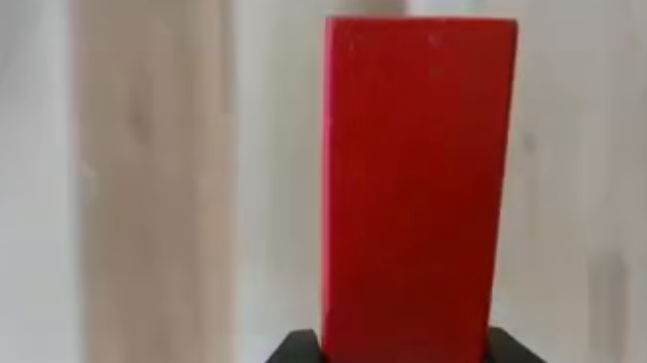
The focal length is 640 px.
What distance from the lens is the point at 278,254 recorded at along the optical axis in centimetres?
17.0

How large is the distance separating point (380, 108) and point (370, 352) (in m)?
0.034

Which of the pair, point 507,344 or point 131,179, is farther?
point 131,179

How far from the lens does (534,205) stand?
162mm

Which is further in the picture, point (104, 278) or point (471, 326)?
point (104, 278)

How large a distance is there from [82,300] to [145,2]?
0.268 ft

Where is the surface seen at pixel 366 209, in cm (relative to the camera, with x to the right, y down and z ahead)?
(0.6, 0.4, 8.7)

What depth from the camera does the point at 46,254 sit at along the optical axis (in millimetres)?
178

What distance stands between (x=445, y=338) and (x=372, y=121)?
0.032 m

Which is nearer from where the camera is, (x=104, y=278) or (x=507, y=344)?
(x=507, y=344)

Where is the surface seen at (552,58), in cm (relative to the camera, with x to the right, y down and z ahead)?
(5.6, -3.0, 16.1)

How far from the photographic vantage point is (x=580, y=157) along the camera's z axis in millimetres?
161

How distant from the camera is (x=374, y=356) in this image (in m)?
0.090

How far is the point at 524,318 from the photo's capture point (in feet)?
0.534

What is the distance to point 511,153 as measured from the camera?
0.534 ft

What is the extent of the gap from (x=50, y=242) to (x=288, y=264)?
6.7cm

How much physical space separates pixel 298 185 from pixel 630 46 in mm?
89

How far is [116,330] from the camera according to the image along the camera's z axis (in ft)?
0.578

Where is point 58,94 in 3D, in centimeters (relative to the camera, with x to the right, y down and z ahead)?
(-7.1, -2.3, 17.6)

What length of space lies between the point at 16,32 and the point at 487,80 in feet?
0.464

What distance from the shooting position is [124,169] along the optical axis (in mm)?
175
